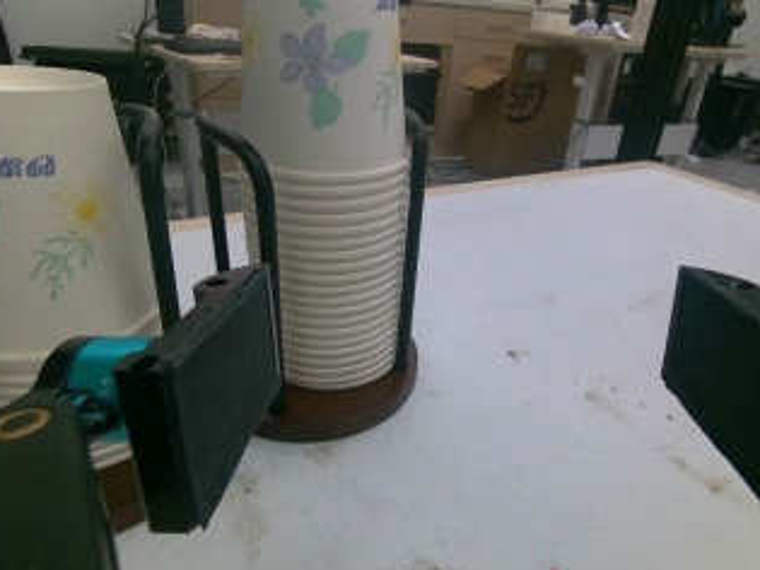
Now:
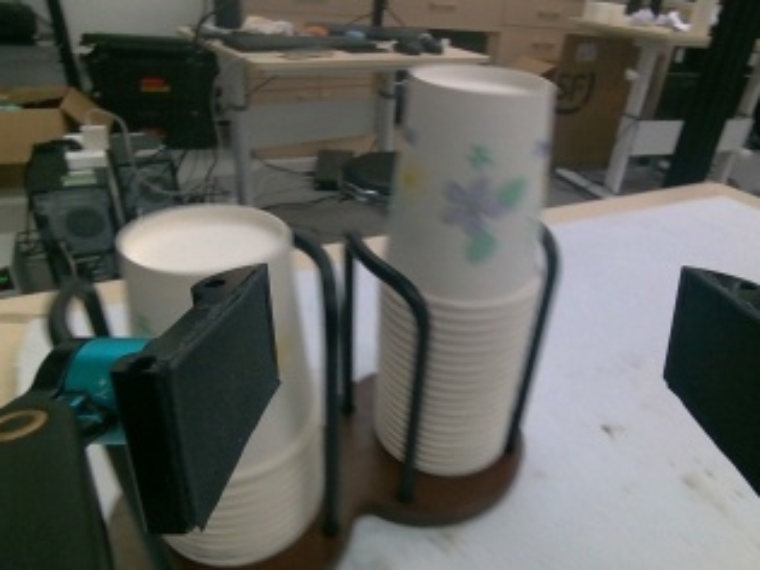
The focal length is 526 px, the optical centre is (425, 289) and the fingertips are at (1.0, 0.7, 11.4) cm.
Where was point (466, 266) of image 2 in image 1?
[311, 130]
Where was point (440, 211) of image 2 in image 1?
[279, 69]
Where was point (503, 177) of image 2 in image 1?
[339, 25]
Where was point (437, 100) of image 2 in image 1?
out of view
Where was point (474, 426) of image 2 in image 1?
[347, 329]
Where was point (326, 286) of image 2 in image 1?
[146, 144]
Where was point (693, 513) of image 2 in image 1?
[593, 422]
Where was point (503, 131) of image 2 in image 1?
out of view
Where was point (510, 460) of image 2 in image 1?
[399, 376]
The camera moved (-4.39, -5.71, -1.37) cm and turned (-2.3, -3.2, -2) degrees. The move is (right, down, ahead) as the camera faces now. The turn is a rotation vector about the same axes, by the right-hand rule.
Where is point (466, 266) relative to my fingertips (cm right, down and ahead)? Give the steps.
Same point in image 1: (311, 130)
Lens distortion: small
Corrected for the turn = (311, 130) rotated by (2.3, 3.2, 2) degrees = (346, 105)
Shift in y = 105 - 266 = -161 px
Pixels from centre = 105 - 289 = -184 px
Depth = (focal length * move down - pixels from centre * move ahead) / shift = (526 * (-5.71) - (-184) * (-1.37)) / (-161) = (-3003.46 - 252.08) / (-161) = -3255.54 / (-161) = 20.2 cm
Right of the camera = (x - centre x) * depth / focal length = (466 - 425) * 20.2 / 526 = 1.6 cm
Down from the camera = (y - centre y) * depth / focal length = (266 - 289) * 20.2 / 526 = -0.9 cm
Offset = (right, down, depth) - fingertips = (1.6, -0.9, 20.2) - (1.0, 0.7, 11.4) = (0.6, -1.6, 8.8) cm
Between the fingers? no
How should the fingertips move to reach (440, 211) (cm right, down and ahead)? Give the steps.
Same point in image 1: (279, 69)
Lens distortion: small
Corrected for the turn = (279, 69) rotated by (2.3, 3.2, 2) degrees = (316, 42)
Shift in y = 42 - 211 = -169 px
Pixels from centre = 42 - 289 = -247 px
Depth = (focal length * move down - pixels from centre * move ahead) / shift = (526 * (-5.71) - (-247) * (-1.37)) / (-169) = (-3003.46 - 338.39) / (-169) = -3341.85 / (-169) = 19.8 cm
Right of the camera = (x - centre x) * depth / focal length = (440 - 425) * 19.8 / 526 = 0.6 cm
Down from the camera = (y - centre y) * depth / focal length = (211 - 289) * 19.8 / 526 = -2.9 cm
Offset = (right, down, depth) - fingertips = (0.6, -2.9, 19.8) - (1.0, 0.7, 11.4) = (-0.4, -3.6, 8.4) cm
Between the fingers? no
